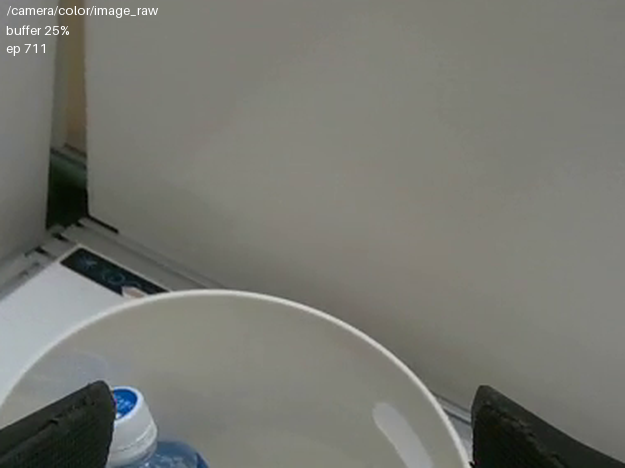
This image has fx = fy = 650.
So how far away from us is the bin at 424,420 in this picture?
0.30 meters.
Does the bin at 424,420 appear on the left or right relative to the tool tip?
Right.
